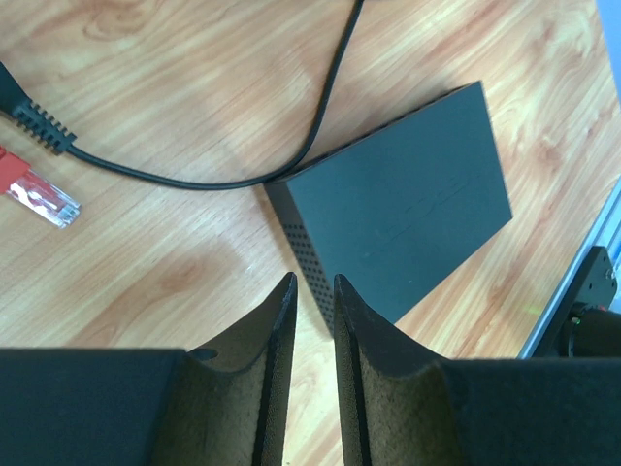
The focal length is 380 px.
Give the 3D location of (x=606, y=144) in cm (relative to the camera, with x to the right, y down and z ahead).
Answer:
(31.4, -9.9, 40.5)

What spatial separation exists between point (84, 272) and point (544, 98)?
371mm

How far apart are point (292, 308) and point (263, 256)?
3.15 inches

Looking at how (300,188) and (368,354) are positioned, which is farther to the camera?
(300,188)

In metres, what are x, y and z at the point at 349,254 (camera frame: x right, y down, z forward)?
(0.016, 0.010, 0.190)

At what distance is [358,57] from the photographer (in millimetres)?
217

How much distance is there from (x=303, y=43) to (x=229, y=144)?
69mm

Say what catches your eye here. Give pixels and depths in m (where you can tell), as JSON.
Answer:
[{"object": "thin flat black box", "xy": [398, 204], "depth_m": 0.206}, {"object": "black cable", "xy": [321, 107]}]

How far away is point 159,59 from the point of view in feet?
0.53

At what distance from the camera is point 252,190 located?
0.19 meters

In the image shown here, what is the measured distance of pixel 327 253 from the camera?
0.18 meters

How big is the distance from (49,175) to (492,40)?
0.30m

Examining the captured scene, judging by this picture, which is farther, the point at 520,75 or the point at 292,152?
the point at 520,75

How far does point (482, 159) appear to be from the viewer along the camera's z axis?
246 mm

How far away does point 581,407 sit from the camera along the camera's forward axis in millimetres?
31

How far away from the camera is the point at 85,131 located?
147 millimetres

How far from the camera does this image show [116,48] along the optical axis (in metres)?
0.15

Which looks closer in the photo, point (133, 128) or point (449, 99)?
point (133, 128)
